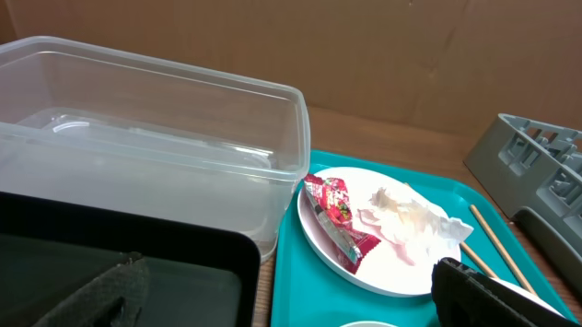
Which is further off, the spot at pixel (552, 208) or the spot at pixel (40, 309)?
spot at pixel (552, 208)

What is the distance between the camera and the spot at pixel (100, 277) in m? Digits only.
0.073

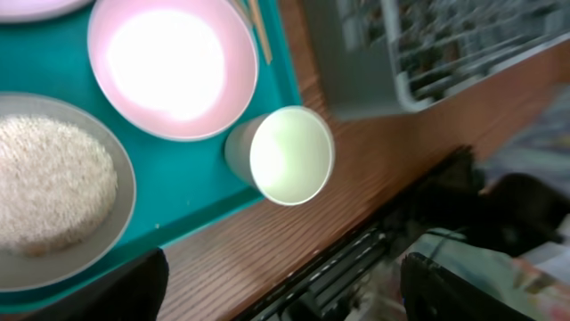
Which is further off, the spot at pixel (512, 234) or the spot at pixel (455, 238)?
spot at pixel (455, 238)

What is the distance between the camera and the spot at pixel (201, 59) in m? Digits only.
0.256

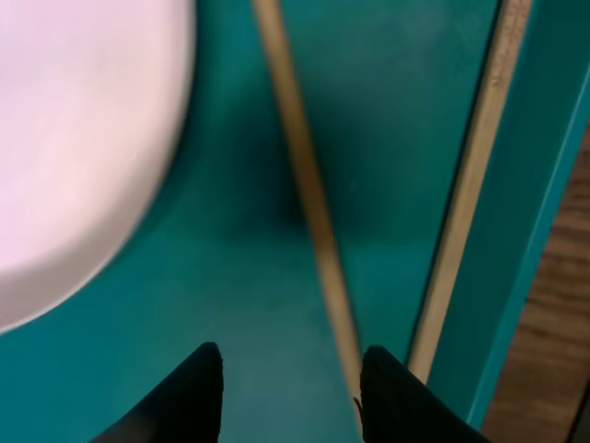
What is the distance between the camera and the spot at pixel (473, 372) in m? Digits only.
0.125

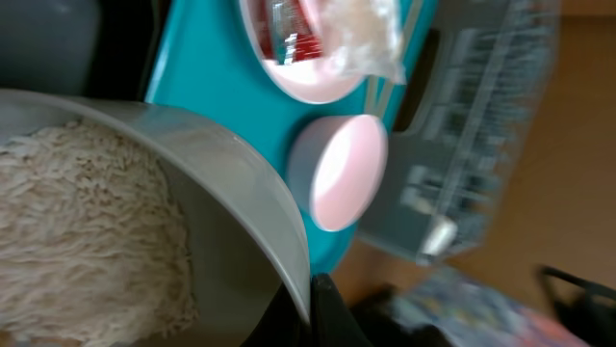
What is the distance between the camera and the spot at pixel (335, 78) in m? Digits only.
0.298

